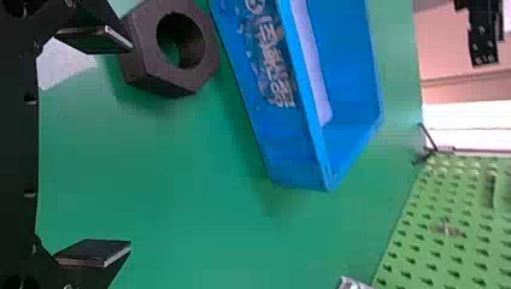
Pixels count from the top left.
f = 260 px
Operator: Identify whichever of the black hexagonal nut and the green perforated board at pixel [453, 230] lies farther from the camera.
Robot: the green perforated board
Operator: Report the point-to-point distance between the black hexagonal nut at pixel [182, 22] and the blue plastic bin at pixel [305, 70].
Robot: about 137 mm
